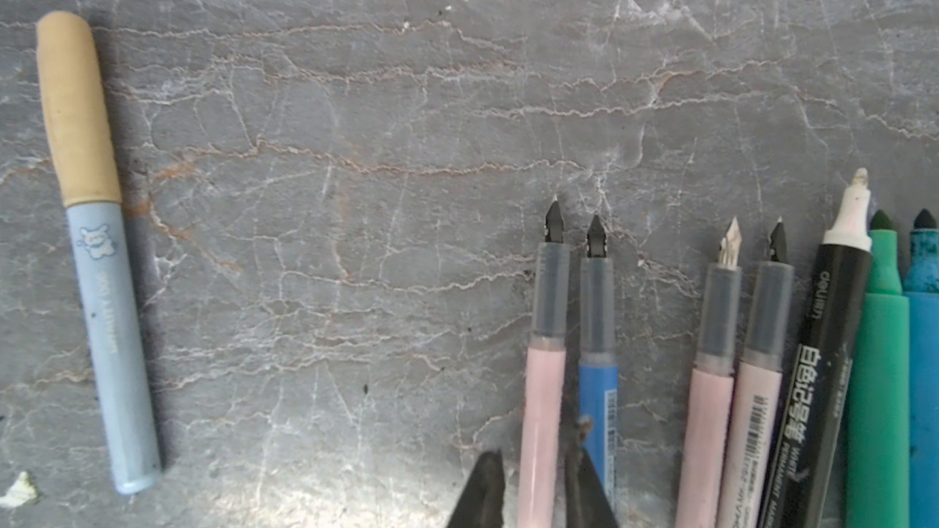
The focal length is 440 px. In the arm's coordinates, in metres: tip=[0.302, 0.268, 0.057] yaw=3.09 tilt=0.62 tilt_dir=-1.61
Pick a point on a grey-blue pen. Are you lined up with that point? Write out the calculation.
Grey-blue pen: pixel (77, 128)
Where the gripper would land if it went straight down: (526, 426)
Gap right in the picture ≈ -0.134 m
Gap up in the picture ≈ 0.083 m
Picture right, in the arm's axes = (cos(yaw), sin(yaw)) = (cos(3.09), sin(3.09)) = (-0.999, 0.052)
Picture up, in the arm's axes = (-sin(yaw), cos(yaw)) = (-0.052, -0.999)
Move = gap right × picture right + gap up × picture up = -0.134 × (-0.999, 0.052) + 0.083 × (-0.052, -0.999) = (0.130, -0.090) m
Goal = tip + move = (0.302, 0.268) + (0.130, -0.090) = (0.432, 0.178) m
Length of the move = √(0.130² + (-0.090)²) = 0.158 m
Lined up (within 0.02 m)? 0.158 ≥ 0.02, so no
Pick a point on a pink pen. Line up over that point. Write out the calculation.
Pink pen: pixel (547, 345)
Where the gripper would land if it went straight down: (526, 426)
Gap right in the picture ≈ 0.007 m
Gap up in the picture ≈ 0.022 m
Picture right, in the arm's axes = (cos(yaw), sin(yaw)) = (cos(3.09), sin(3.09)) = (-0.999, 0.052)
Picture up, in the arm's axes = (-sin(yaw), cos(yaw)) = (-0.052, -0.999)
Move = gap right × picture right + gap up × picture up = 0.007 × (-0.999, 0.052) + 0.022 × (-0.052, -0.999) = (-0.008, -0.022) m
Goal = tip + move = (0.302, 0.268) + (-0.008, -0.022) = (0.294, 0.246) m
Length of the move = √((-0.008)² + (-0.022)²) = 0.023 m
Lined up before the move (within 0.02 m)? 0.023 ≥ 0.02, so no
